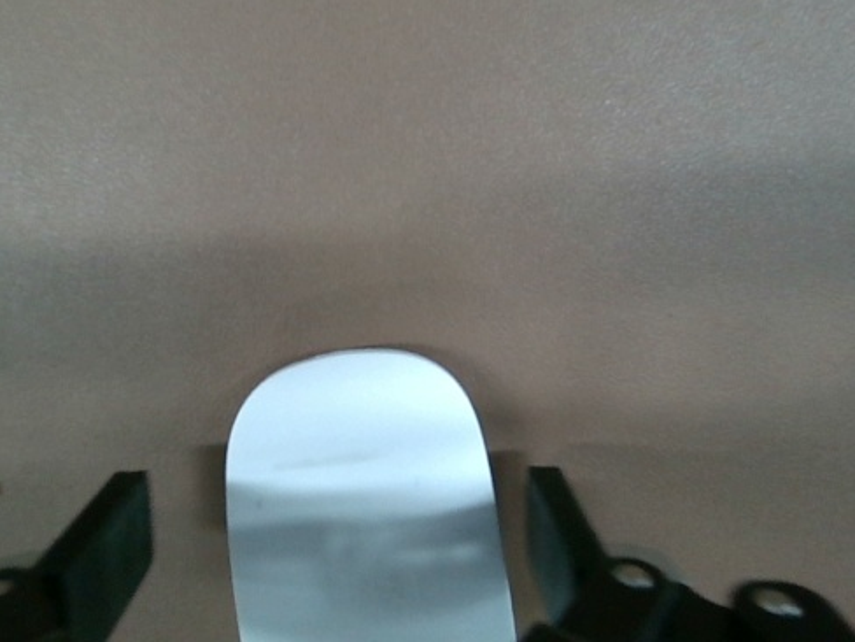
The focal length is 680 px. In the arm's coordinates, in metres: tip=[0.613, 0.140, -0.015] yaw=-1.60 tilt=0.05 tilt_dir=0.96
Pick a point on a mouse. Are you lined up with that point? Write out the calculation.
Mouse: at (365, 504)
Going straight down, the gripper lands at: (341, 485)
Error right in the picture ~ 0.006 m
Error up in the picture ~ 0.001 m
Picture right, in the arm's axes = (cos(yaw), sin(yaw)) = (cos(-1.60), sin(-1.60)) = (-0.029, -1.000)
Picture up, in the arm's axes = (-sin(yaw), cos(yaw)) = (1.000, -0.029)
Move = error right * picture right + error up * picture up = 0.006 * (-0.029, -1.000) + 0.001 * (1.000, -0.029) = (0.001, -0.006) m
Target = tip + move = (0.613, 0.140) + (0.001, -0.006) = (0.614, 0.134) m
Distance to move = sqrt(0.001**2 + (-0.006)**2) = 0.006 m
Lined up (within 0.02 m)? 0.006 < 0.02, so yes
